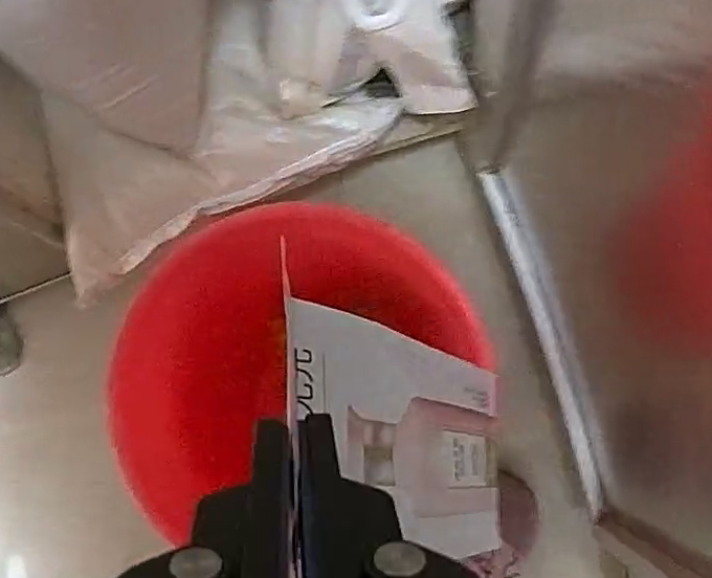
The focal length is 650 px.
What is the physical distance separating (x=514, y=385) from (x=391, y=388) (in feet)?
1.348

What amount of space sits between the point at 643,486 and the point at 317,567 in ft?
1.176

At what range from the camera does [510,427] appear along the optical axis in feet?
1.765

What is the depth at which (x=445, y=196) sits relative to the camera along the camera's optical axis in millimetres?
579

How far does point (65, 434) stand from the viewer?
23.40 inches

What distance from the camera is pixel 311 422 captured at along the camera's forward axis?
0.388 ft

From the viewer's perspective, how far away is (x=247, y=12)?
451mm

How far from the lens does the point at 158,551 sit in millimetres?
563

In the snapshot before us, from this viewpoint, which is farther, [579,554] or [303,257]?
[579,554]

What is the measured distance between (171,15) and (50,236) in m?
0.203

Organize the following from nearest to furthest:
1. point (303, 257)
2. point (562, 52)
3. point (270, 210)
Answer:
point (562, 52) < point (270, 210) < point (303, 257)

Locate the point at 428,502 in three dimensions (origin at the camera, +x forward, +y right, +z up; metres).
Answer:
(0.157, 0.019, -0.054)

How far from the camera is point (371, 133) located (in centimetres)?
47.1

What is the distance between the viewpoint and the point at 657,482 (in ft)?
1.134

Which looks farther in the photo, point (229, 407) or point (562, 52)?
point (229, 407)

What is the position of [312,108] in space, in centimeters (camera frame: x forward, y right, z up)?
(46.8, -3.1, 13.5)

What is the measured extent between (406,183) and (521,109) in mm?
211

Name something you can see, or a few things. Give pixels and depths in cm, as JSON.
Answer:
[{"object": "flat printed leaflet", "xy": [408, 426], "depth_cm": 15.7}]
